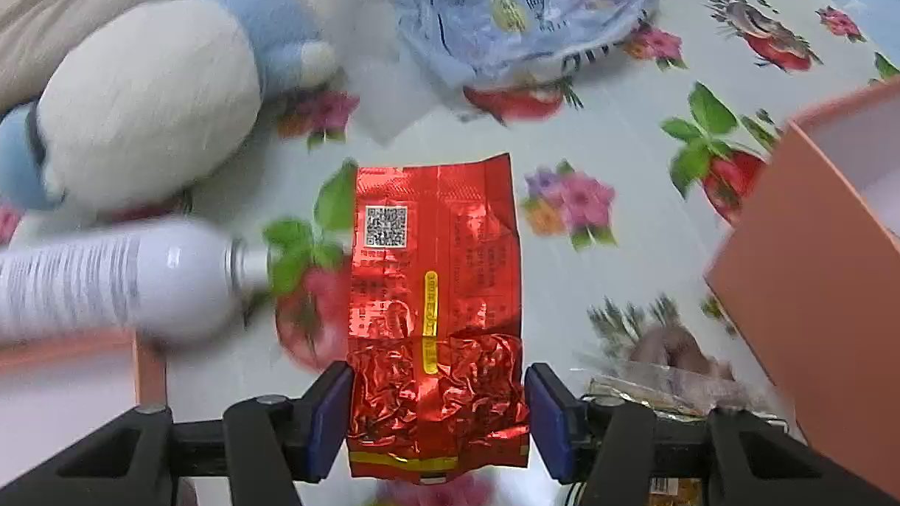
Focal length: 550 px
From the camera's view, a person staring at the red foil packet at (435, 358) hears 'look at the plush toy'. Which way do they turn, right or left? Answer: left
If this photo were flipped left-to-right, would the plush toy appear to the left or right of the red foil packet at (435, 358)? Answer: right
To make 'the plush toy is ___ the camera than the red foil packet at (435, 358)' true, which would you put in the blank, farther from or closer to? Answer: farther from
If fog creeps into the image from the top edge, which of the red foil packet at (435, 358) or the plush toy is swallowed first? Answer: the plush toy
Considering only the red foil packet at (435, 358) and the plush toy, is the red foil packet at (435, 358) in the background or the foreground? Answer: the foreground
